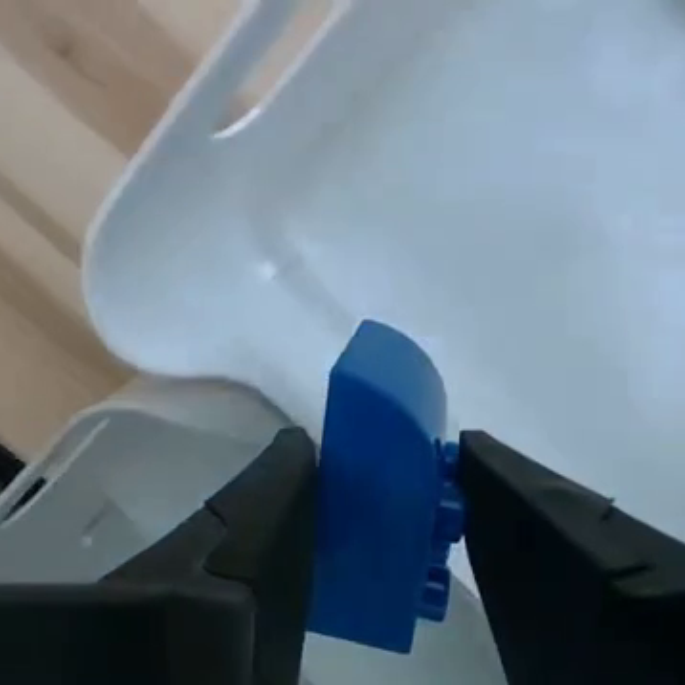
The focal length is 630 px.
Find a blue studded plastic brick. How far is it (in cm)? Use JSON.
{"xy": [387, 494], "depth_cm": 9.8}
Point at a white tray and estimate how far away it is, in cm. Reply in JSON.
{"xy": [603, 188], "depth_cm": 16.1}
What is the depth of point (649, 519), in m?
0.194
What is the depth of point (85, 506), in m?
0.245
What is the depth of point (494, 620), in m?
0.089
